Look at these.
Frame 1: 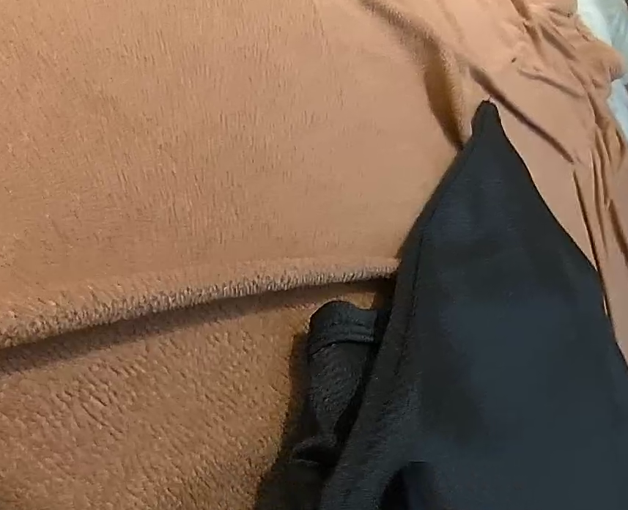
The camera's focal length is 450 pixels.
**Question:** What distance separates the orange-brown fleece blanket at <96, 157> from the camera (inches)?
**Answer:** 4.2 inches

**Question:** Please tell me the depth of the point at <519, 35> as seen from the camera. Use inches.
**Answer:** 17.7 inches

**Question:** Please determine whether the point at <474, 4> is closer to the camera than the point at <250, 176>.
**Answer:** nope

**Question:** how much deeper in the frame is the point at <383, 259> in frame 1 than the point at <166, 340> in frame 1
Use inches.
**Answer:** 2.1 inches

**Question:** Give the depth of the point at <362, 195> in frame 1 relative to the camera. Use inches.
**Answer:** 6.7 inches

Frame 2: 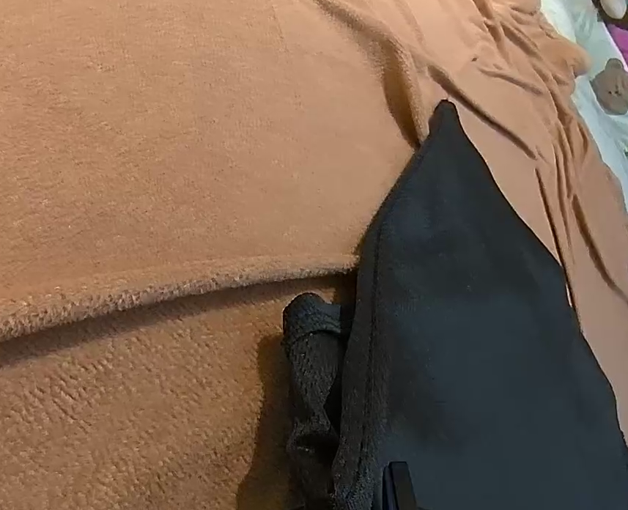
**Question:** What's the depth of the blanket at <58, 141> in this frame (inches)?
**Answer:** 4.3 inches

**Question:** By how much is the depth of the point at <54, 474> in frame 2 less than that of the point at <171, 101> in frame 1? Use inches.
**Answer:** 1.8 inches

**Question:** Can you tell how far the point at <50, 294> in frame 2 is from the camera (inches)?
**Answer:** 3.4 inches

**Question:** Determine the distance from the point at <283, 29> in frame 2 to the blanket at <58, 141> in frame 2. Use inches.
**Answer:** 5.2 inches

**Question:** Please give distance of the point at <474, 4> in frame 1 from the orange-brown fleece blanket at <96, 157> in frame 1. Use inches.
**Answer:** 16.6 inches

